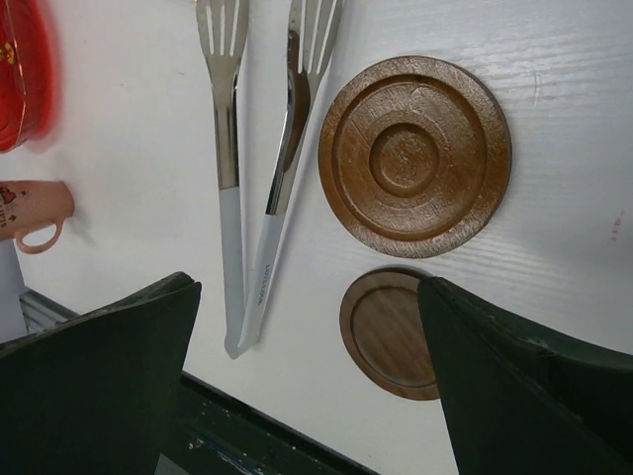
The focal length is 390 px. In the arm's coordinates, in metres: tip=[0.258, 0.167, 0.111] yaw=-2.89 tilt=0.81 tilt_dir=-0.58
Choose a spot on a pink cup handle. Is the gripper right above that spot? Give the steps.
Pink cup handle: at (30, 249)
Spot straight below the gripper: (406, 226)
Gap right in the picture ~ -0.414 m
Gap up in the picture ~ -0.085 m
Picture right, in the arm's axes = (cos(yaw), sin(yaw)) = (cos(-2.89), sin(-2.89)) = (-0.969, -0.249)
Picture up, in the arm's axes = (-sin(yaw), cos(yaw)) = (0.249, -0.969)
Move = gap right * picture right + gap up * picture up = -0.414 * (-0.969, -0.249) + (-0.085) * (0.249, -0.969) = (0.380, 0.185) m
Goal = tip + move = (0.258, 0.167) + (0.380, 0.185) = (0.638, 0.352) m
Length of the move = sqrt(0.380**2 + 0.185**2) = 0.423 m
Lined up (within 0.02 m)? 0.423 >= 0.02, so no
